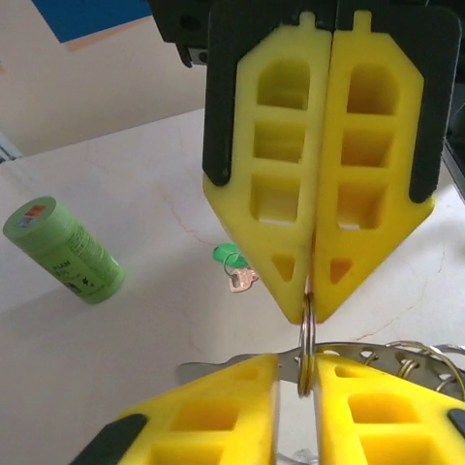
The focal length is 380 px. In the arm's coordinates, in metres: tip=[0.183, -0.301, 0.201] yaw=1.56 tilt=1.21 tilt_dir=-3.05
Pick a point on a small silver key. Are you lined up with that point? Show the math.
Small silver key: pixel (243, 278)
Going straight down, the gripper lands: below the image
Offset right in the image ≈ -0.098 m
Offset up in the image ≈ 0.174 m
Image right, in the arm's axes = (cos(yaw), sin(yaw)) = (cos(1.56), sin(1.56)) = (0.011, 1.000)
Image up, in the arm's axes = (-sin(yaw), cos(yaw)) = (-1.000, 0.011)
Move = offset right × image right + offset up × image up = -0.098 × (0.011, 1.000) + 0.174 × (-1.000, 0.011) = (-0.175, -0.096) m
Goal = tip + move = (0.183, -0.301) + (-0.175, -0.096) = (0.008, -0.397) m
Distance to move = √((-0.175)² + (-0.096)²) = 0.200 m
Lined up (within 0.02 m)? 0.200 ≥ 0.02, so no
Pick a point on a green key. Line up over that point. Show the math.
Green key: pixel (226, 254)
Going straight down, the gripper lands: below the image
Offset right in the image ≈ -0.118 m
Offset up in the image ≈ 0.206 m
Image right, in the arm's axes = (cos(yaw), sin(yaw)) = (cos(1.56), sin(1.56)) = (0.011, 1.000)
Image up, in the arm's axes = (-sin(yaw), cos(yaw)) = (-1.000, 0.011)
Move = offset right × image right + offset up × image up = -0.118 × (0.011, 1.000) + 0.206 × (-1.000, 0.011) = (-0.207, -0.116) m
Goal = tip + move = (0.183, -0.301) + (-0.207, -0.116) = (-0.024, -0.417) m
Distance to move = √((-0.207)² + (-0.116)²) = 0.237 m
Lined up to begin with (within 0.02 m)? 0.237 ≥ 0.02, so no
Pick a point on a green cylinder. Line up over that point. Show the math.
Green cylinder: pixel (41, 228)
Going straight down, the gripper lands: below the image
Offset right in the image ≈ -0.238 m
Offset up in the image ≈ 0.178 m
Image right, in the arm's axes = (cos(yaw), sin(yaw)) = (cos(1.56), sin(1.56)) = (0.011, 1.000)
Image up, in the arm's axes = (-sin(yaw), cos(yaw)) = (-1.000, 0.011)
Move = offset right × image right + offset up × image up = -0.238 × (0.011, 1.000) + 0.178 × (-1.000, 0.011) = (-0.181, -0.236) m
Goal = tip + move = (0.183, -0.301) + (-0.181, -0.236) = (0.002, -0.537) m
Distance to move = √((-0.181)² + (-0.236)²) = 0.297 m
Lined up to begin with (within 0.02 m)? 0.297 ≥ 0.02, so no
